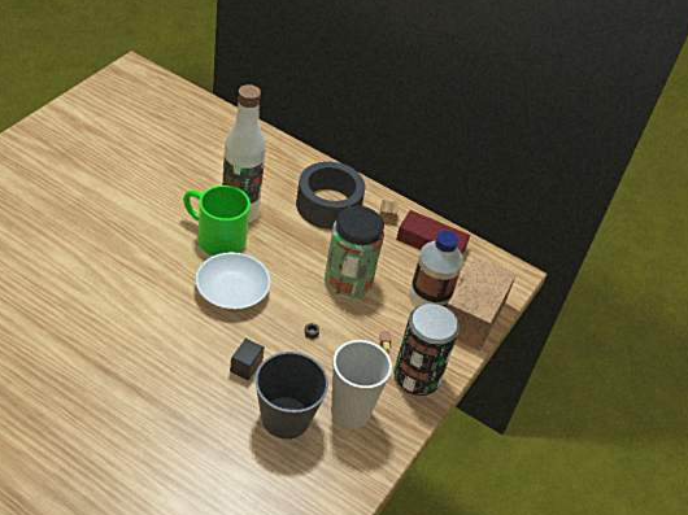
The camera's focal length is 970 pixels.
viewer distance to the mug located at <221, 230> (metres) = 1.39
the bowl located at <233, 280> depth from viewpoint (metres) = 1.40
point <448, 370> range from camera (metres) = 1.35
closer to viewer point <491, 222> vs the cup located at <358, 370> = cup located at <358, 370>
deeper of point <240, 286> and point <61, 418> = point <240, 286>
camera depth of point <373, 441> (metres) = 1.25
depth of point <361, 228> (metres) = 1.33
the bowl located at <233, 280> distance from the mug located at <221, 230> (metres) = 0.08
